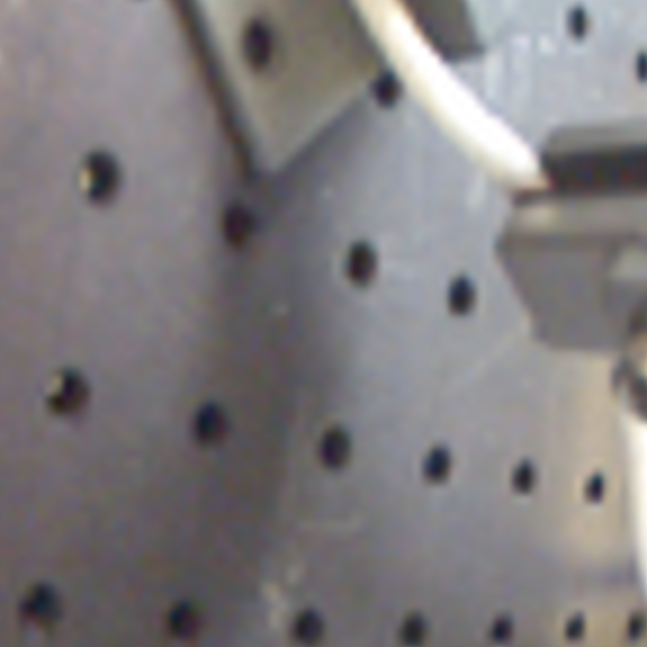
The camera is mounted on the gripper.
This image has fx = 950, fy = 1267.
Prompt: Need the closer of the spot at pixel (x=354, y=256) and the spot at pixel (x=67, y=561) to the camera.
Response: the spot at pixel (x=67, y=561)

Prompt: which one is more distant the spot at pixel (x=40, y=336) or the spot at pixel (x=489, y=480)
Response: the spot at pixel (x=489, y=480)

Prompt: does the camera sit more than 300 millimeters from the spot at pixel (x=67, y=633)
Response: nope

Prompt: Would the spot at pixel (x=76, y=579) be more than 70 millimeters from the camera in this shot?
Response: yep

